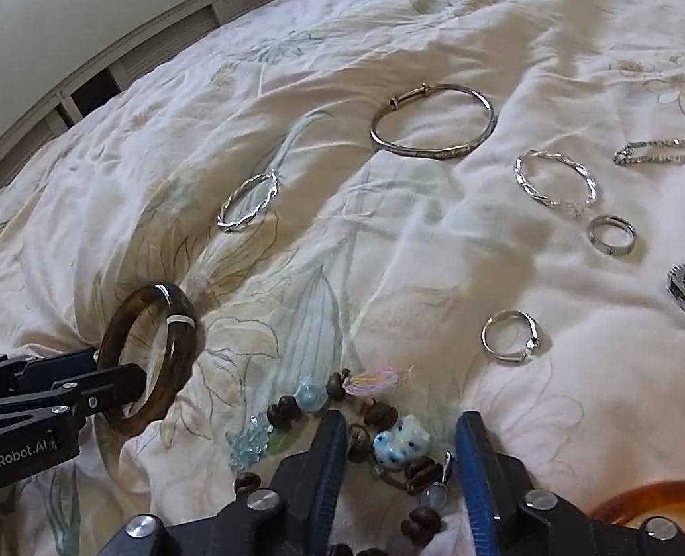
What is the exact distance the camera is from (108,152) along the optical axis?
358mm

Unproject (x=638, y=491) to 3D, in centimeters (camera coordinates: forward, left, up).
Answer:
(7.4, -7.5, -5.4)

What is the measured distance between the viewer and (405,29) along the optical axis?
0.332 m

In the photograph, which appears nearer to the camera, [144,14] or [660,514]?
[660,514]

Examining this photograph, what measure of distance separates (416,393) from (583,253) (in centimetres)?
8.2

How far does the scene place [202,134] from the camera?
27.3 cm

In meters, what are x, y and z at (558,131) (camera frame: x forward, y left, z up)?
(0.179, -0.107, 0.078)

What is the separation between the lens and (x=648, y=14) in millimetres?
275

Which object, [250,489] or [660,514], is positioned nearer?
[660,514]

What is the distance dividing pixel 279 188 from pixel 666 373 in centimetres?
18.8

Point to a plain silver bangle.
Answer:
(430, 129)

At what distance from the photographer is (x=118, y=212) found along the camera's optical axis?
22.6cm

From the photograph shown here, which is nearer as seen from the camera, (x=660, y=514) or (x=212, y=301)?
(x=660, y=514)

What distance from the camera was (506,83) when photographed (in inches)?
8.76

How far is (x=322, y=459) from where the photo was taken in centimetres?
8.9

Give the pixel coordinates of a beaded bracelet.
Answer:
(397, 443)

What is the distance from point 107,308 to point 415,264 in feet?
0.510

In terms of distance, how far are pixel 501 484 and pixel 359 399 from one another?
0.188 ft

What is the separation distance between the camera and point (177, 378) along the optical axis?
0.153m
